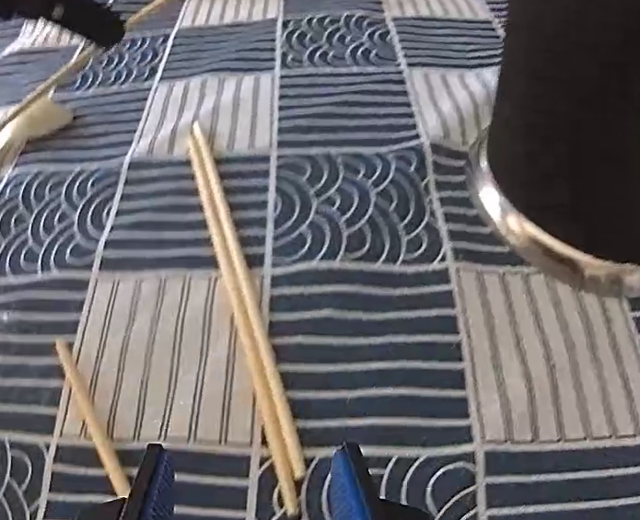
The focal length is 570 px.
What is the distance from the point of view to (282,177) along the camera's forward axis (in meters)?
0.260

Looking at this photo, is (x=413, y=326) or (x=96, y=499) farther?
(x=413, y=326)

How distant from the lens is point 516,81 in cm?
20.0

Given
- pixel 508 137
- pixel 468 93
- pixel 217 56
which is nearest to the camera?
pixel 508 137

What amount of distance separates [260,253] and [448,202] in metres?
0.086

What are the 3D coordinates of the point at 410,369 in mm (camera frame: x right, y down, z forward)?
(32, 38, 194)

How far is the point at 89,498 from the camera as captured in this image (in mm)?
165

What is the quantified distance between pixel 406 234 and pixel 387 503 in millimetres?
152

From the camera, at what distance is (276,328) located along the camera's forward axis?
8.15 inches

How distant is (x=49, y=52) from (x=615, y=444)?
1.394 feet

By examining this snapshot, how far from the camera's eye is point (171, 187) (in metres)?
0.261

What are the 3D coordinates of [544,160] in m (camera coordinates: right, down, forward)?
(0.085, -0.039, 0.201)

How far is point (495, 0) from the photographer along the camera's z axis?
0.381 m

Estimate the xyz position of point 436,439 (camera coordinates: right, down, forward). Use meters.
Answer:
(0.039, 0.058, 0.177)

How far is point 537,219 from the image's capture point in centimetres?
21.9

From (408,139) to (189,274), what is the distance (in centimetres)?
12.6

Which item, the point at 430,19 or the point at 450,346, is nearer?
the point at 450,346

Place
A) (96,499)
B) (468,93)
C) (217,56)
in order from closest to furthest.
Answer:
1. (96,499)
2. (468,93)
3. (217,56)

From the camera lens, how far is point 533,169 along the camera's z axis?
0.209 meters

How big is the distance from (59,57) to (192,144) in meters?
0.176

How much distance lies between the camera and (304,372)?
195 millimetres

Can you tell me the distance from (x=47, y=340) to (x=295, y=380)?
10.2 cm

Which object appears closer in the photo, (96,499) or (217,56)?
(96,499)
